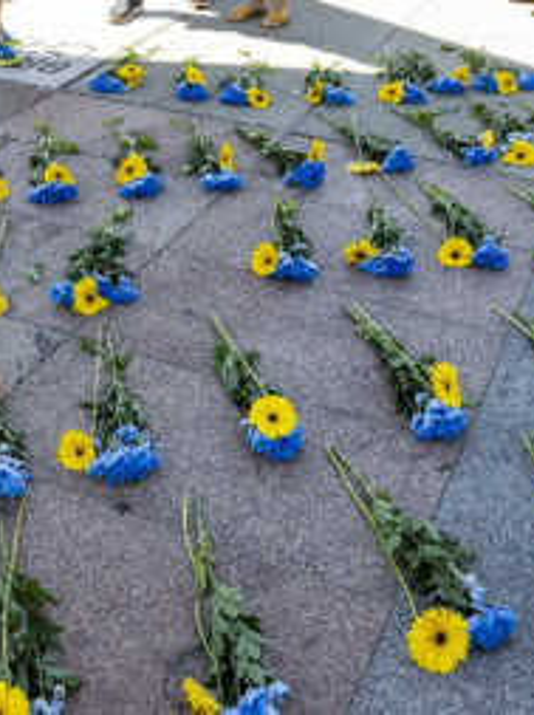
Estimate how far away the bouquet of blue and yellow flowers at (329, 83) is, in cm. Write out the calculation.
Edges: (305, 94), (353, 94)
Actual size ≈ 30.1 cm
Size in pixels = 353 − 305 = 48 px
Focal length ≈ 890 px
Depth = focal length × actual size ÷ size in pixels = 890 × 30.1 ÷ 48 = 558.1 cm
